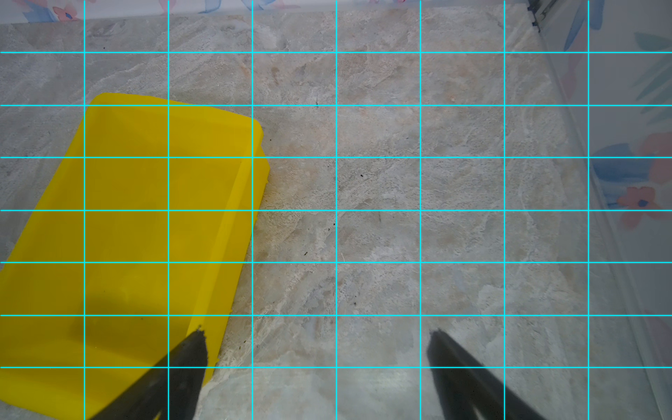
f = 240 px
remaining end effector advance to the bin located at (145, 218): 183 mm
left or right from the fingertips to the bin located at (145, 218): left
